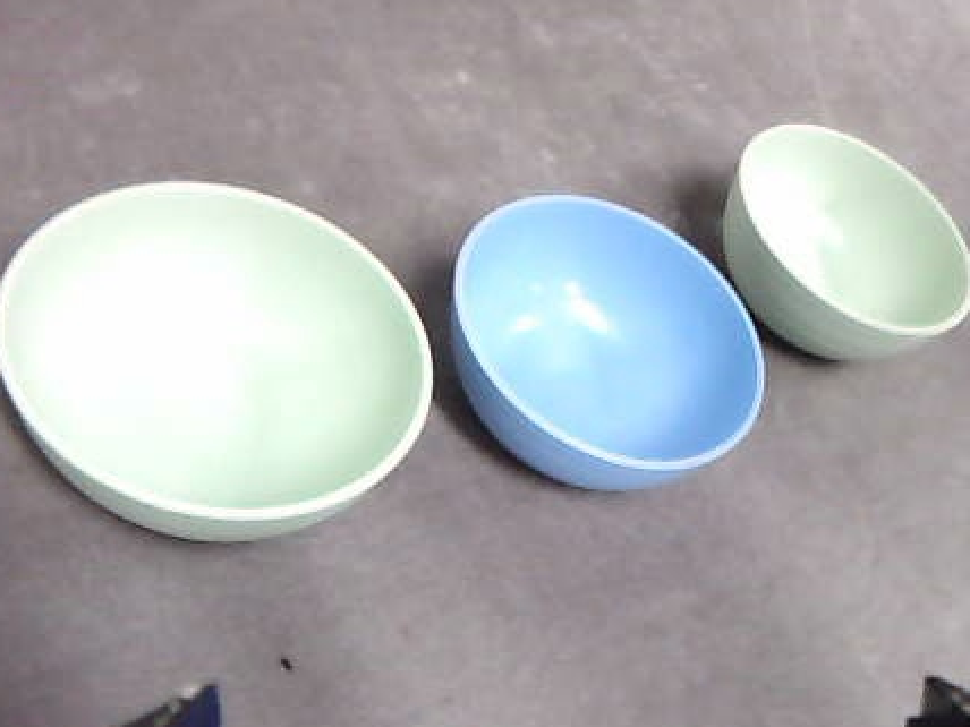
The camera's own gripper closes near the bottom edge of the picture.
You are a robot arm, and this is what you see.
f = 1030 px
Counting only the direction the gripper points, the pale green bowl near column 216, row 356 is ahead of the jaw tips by 271 mm.
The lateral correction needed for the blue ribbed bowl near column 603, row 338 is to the right.
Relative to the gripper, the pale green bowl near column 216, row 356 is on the left.
